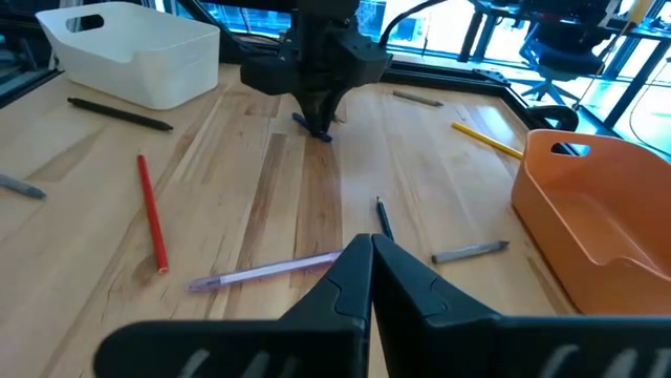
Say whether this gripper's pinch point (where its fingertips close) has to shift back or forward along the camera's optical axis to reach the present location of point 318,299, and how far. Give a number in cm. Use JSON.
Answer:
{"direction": "back", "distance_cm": 4.5}

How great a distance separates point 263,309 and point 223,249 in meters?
0.067

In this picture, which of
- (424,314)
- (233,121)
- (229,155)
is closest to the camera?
(424,314)

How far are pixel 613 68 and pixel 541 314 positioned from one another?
400.9 cm

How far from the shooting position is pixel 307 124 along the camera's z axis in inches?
17.04

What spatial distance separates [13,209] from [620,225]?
59.5cm

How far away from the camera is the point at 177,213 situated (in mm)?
308

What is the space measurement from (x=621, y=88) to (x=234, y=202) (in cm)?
407.8

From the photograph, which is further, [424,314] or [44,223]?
[44,223]

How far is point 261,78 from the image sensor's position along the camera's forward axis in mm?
354

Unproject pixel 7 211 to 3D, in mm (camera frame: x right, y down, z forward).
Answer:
(-282, 19, 283)

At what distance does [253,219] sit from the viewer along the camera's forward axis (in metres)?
0.315

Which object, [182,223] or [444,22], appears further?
[444,22]

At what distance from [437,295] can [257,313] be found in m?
0.207

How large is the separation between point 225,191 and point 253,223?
0.053 meters

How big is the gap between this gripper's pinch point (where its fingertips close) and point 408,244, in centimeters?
21.8

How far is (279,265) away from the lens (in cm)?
27.6

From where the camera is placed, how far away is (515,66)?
10.918 feet

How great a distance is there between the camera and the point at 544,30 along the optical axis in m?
2.546

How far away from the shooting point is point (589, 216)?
0.383 meters

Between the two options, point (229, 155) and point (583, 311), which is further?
point (229, 155)

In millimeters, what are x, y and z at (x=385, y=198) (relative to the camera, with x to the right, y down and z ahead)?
(46, 11, 365)

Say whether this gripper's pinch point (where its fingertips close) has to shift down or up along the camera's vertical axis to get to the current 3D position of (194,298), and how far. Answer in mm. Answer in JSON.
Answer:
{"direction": "down", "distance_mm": 62}

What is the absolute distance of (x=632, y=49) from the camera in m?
3.090

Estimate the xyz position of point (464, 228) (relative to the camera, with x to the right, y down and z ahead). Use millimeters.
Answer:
(125, 40, 347)

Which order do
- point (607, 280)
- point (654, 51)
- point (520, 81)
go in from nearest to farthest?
1. point (607, 280)
2. point (654, 51)
3. point (520, 81)

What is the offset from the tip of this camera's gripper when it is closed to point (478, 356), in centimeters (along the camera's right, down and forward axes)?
(0.5, 0.1, -7.0)
